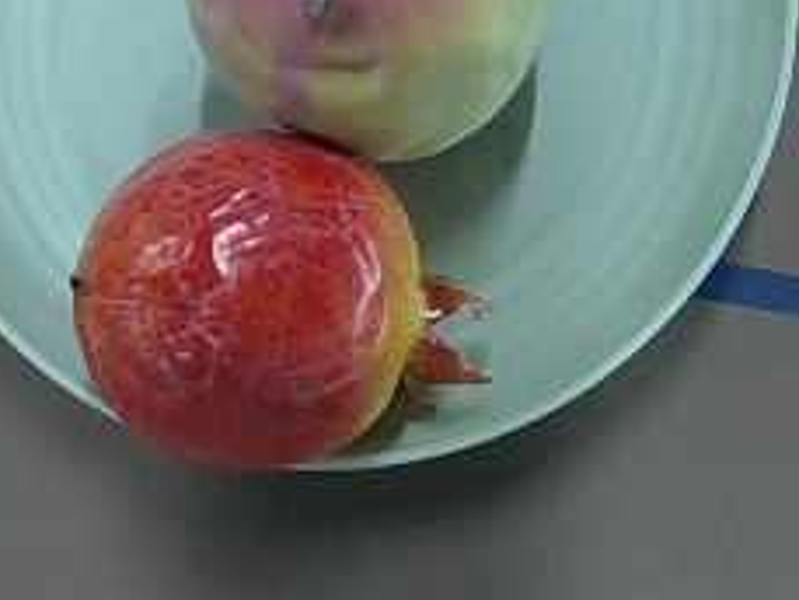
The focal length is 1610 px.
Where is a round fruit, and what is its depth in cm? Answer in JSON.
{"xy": [249, 301], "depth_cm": 34.5}
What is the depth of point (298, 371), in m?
0.348
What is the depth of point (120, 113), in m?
0.423
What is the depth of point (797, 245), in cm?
40.7
